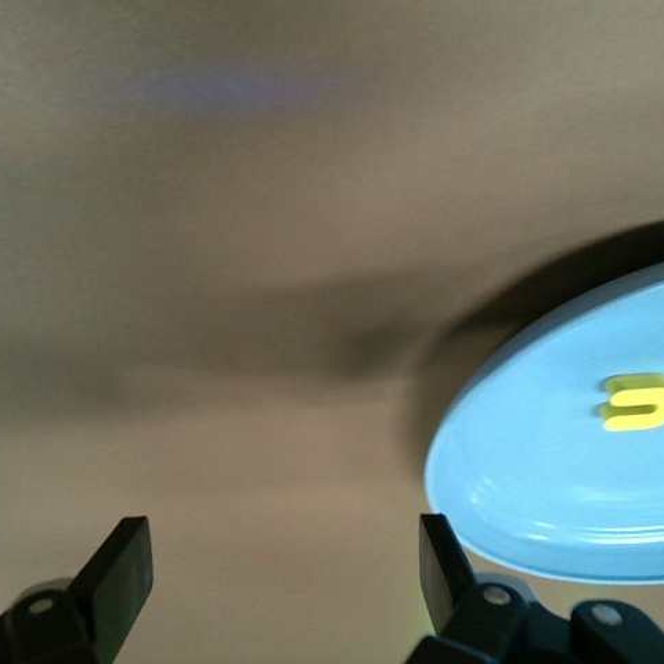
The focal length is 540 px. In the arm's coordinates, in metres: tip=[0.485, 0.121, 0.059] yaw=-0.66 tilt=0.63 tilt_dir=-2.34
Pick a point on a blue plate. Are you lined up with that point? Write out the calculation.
Blue plate: pixel (596, 455)
Spot straight below the gripper: (304, 378)
Gap right in the picture ~ 0.124 m
Gap up in the picture ~ -0.036 m
Picture right, in the arm's axes = (cos(yaw), sin(yaw)) = (cos(-0.66), sin(-0.66)) = (0.790, -0.613)
Picture up, in the arm's axes = (-sin(yaw), cos(yaw)) = (0.613, 0.790)
Move = gap right * picture right + gap up * picture up = 0.124 * (0.790, -0.613) + (-0.036) * (0.613, 0.790) = (0.076, -0.104) m
Goal = tip + move = (0.485, 0.121) + (0.076, -0.104) = (0.561, 0.017) m
Length of the move = sqrt(0.076**2 + (-0.104)**2) = 0.129 m
Lined up (within 0.02 m)? 0.129 >= 0.02, so no
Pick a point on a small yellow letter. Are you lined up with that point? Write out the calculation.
Small yellow letter: pixel (645, 400)
Spot straight below the gripper: (304, 378)
Gap right in the picture ~ 0.124 m
Gap up in the picture ~ 0.008 m (measured in the arm's xy plane; from this camera angle, the point appears below the landing spot)
Picture right, in the arm's axes = (cos(yaw), sin(yaw)) = (cos(-0.66), sin(-0.66)) = (0.790, -0.613)
Picture up, in the arm's axes = (-sin(yaw), cos(yaw)) = (0.613, 0.790)
Move = gap right * picture right + gap up * picture up = 0.124 * (0.790, -0.613) + 0.008 * (0.613, 0.790) = (0.103, -0.070) m
Goal = tip + move = (0.485, 0.121) + (0.103, -0.070) = (0.588, 0.051) m
Length of the move = sqrt(0.103**2 + (-0.070)**2) = 0.125 m
Lined up (within 0.02 m)? 0.125 >= 0.02, so no
